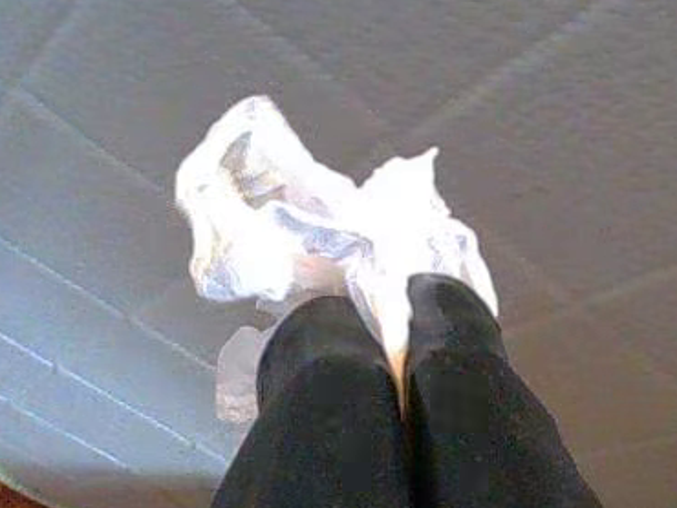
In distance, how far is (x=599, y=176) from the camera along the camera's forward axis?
0.740ft

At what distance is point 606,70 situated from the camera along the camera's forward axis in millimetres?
197

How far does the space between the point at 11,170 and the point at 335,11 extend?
0.556ft

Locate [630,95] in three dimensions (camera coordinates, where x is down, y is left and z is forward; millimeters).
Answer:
(-43, -80, 201)

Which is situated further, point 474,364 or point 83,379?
point 83,379

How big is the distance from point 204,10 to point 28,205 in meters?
0.151

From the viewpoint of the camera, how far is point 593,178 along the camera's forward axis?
8.92 inches

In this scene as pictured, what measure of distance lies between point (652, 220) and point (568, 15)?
3.15 inches

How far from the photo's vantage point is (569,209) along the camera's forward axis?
0.786 ft

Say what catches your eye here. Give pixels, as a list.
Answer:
- crumpled white tissue (306,222)

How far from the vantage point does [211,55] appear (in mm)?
229

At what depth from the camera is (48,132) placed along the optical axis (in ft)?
0.918

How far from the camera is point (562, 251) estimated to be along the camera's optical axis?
256 mm

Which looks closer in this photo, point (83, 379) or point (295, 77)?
point (295, 77)

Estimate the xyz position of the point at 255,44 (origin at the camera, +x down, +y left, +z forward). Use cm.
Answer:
(-6.2, 2.5, 22.2)

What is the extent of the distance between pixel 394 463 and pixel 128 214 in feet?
0.876

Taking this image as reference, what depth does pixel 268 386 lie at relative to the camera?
0.076 metres

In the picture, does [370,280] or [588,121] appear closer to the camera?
[370,280]
